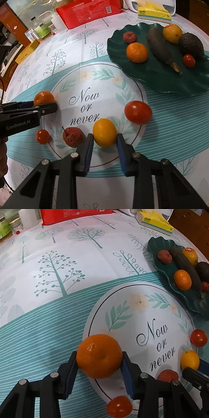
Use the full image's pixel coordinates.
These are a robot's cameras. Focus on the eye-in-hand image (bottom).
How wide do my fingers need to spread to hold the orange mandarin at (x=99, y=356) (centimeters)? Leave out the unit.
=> 4.3
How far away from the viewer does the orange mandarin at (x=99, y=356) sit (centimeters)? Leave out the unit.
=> 9.1
